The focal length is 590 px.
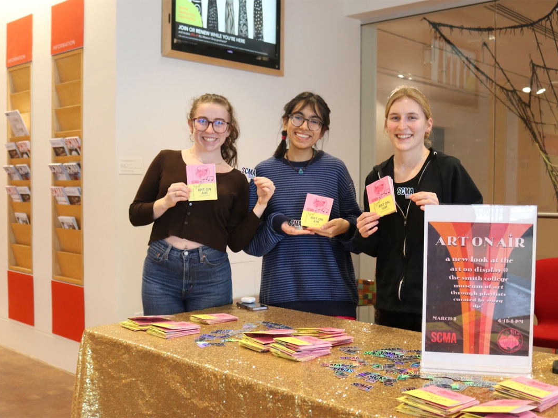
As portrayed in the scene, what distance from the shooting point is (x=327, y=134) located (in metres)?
5.01

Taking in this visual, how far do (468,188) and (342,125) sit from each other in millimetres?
3167

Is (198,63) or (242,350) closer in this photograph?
(242,350)

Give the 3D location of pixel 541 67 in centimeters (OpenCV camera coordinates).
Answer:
(203, -110, 450)

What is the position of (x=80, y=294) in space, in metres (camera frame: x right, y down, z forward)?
(-1.36, 0.59, 4.03)

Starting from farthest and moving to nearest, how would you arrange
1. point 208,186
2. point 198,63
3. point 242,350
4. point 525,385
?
point 198,63, point 208,186, point 242,350, point 525,385

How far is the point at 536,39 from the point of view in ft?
14.8

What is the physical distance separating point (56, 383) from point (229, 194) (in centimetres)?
225

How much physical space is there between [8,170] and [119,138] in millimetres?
1559

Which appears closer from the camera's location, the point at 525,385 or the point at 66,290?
the point at 525,385

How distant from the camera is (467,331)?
4.95ft

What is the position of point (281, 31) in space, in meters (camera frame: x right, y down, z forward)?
(0.02, -1.40, 4.61)

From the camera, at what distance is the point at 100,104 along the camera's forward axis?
150 inches

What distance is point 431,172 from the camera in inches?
85.2

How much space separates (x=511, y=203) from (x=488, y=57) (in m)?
1.22

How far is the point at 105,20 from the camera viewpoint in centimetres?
377

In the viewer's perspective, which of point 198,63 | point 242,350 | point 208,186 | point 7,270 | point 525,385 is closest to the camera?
point 525,385

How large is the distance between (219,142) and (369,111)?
311cm

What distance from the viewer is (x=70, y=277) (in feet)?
13.9

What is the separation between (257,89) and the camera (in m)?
4.52

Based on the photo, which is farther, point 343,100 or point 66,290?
point 343,100

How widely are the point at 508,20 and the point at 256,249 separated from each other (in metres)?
3.32

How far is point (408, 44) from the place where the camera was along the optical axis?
5.18 m
